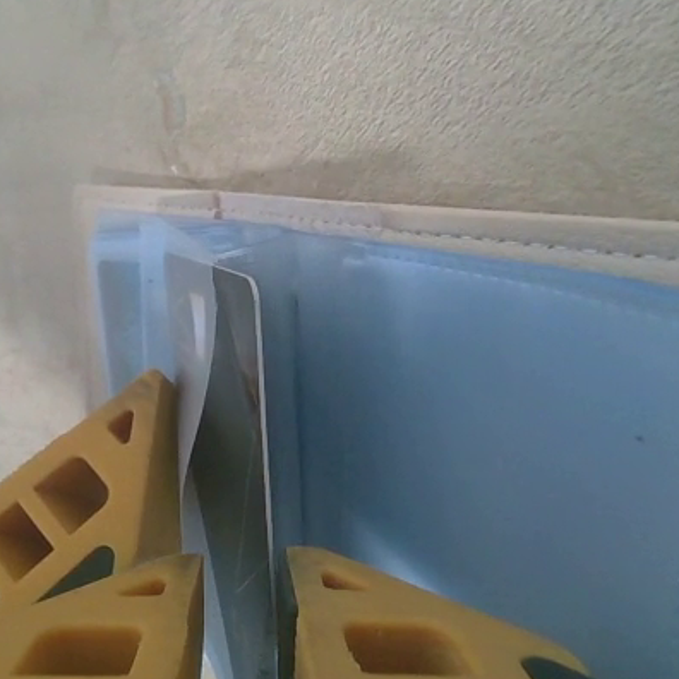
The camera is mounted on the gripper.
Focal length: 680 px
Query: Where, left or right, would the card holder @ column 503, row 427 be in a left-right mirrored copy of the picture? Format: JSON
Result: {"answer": "left"}
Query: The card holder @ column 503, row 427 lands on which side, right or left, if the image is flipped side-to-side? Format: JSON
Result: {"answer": "left"}
